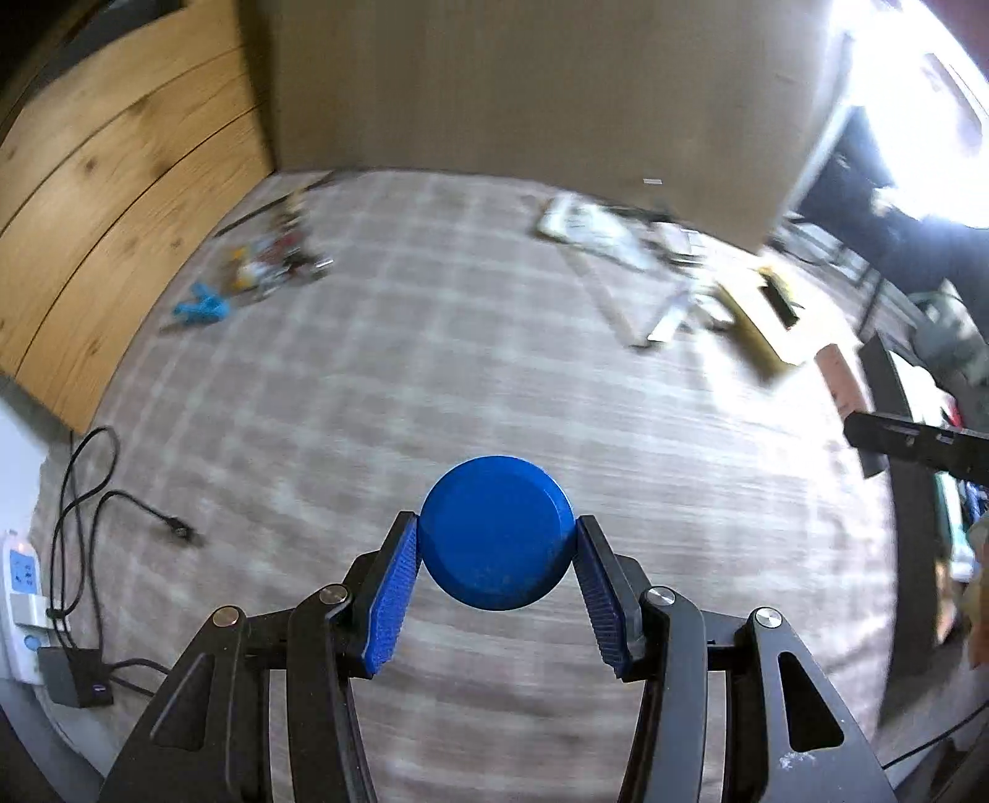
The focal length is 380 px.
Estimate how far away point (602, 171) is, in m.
0.314
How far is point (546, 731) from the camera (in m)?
0.140
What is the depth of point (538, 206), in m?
0.313
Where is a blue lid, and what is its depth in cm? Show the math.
Pixel: (496, 522)
Opposite edges: (418, 533), (574, 533)
Span in pixels = 574 − 418 = 156 px
Physical span ≈ 4.5 cm
Distance from the camera = focal length × physical span ÷ span in pixels = 380 × 4.5 ÷ 156 = 11.0 cm
